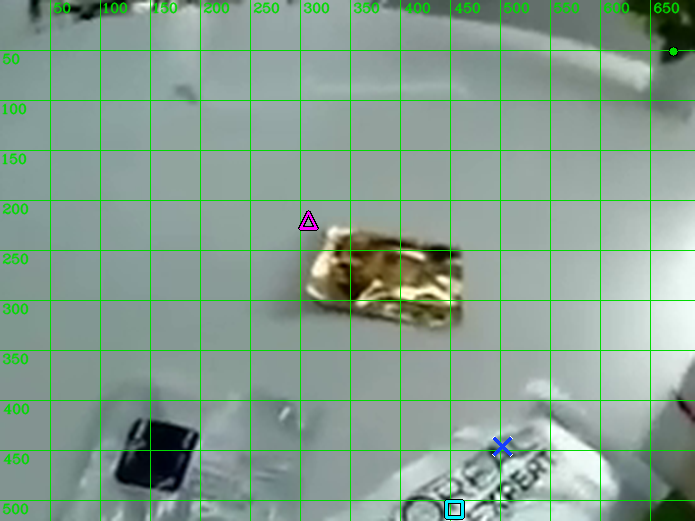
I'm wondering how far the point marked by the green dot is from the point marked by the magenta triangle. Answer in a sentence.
The real-world distance between the point marked by the magenta triangle and the point marked by the green dot is approximately 831 mm.
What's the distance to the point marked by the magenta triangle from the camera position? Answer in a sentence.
In camera coordinates, the point marked by the magenta triangle has a depth of 260 mm.
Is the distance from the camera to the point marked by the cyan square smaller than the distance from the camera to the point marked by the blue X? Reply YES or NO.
YES
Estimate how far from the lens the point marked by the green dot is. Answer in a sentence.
Seen from the camera, the point marked by the green dot lies at a depth of 755 mm.
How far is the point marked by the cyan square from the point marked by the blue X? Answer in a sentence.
The estimated distance from the point marked by the blue X to the point marked by the cyan square is 31 mm.
